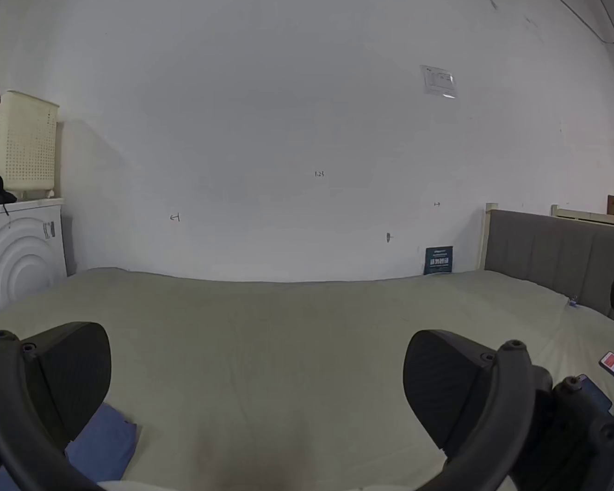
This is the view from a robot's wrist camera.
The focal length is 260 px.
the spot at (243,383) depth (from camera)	481 mm.
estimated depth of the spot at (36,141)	674 mm.
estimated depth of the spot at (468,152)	1192 mm.
